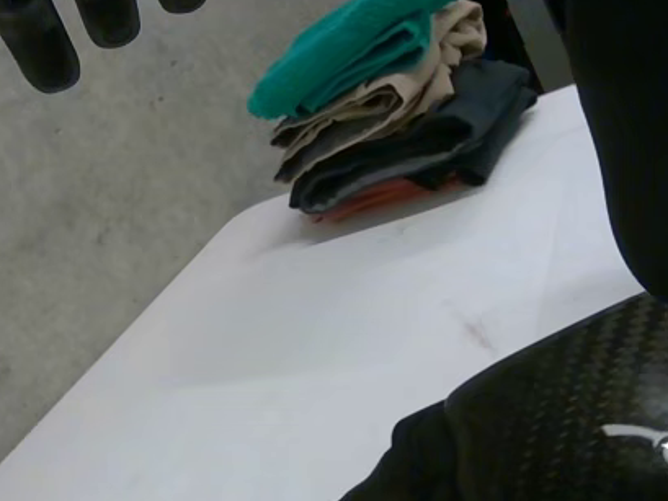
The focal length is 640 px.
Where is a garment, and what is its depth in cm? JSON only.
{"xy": [394, 98], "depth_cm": 58.1}
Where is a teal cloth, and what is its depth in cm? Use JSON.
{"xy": [376, 36], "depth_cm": 55.0}
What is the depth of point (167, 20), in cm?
100.1
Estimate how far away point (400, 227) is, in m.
0.610
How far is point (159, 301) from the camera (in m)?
0.832
